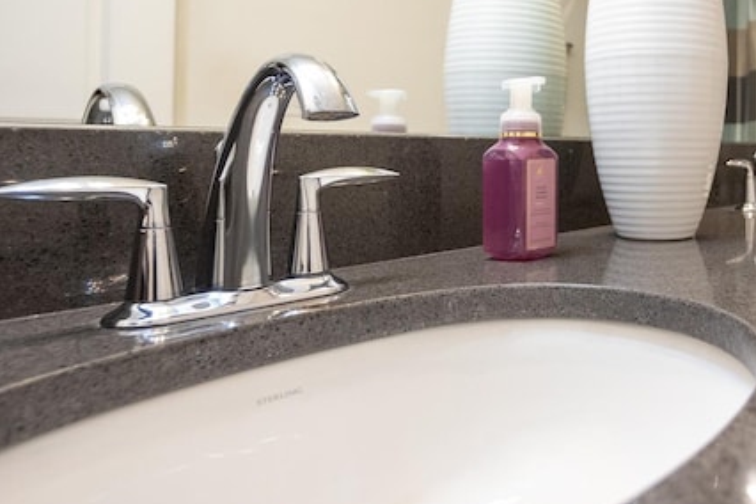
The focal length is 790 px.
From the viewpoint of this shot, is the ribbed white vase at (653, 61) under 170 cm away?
yes
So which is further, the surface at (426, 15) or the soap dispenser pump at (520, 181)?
the surface at (426, 15)
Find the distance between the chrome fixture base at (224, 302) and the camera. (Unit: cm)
53.6 cm
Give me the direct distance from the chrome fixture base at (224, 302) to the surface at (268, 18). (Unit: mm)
375 mm
